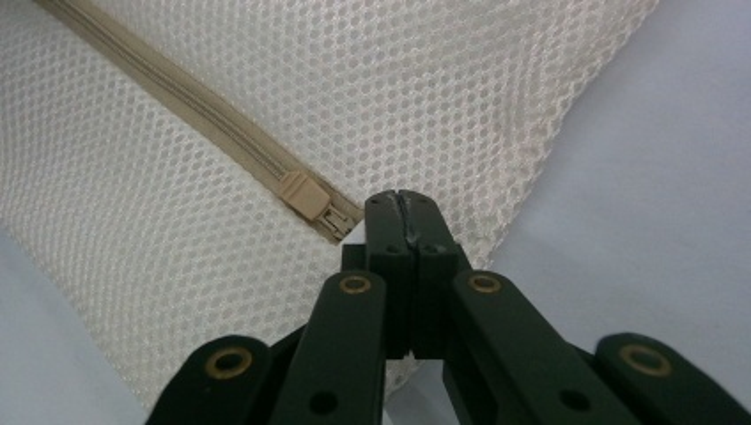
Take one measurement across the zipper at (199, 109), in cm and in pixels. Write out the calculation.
Real size ≈ 1.2 cm
Endpoints: (188, 123), (213, 92)
Size in pixels = sqrt((213 - 188)^2 + (123 - 92)^2) = 40 px
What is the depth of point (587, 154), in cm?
11.3
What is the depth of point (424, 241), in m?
0.076
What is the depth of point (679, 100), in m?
0.113
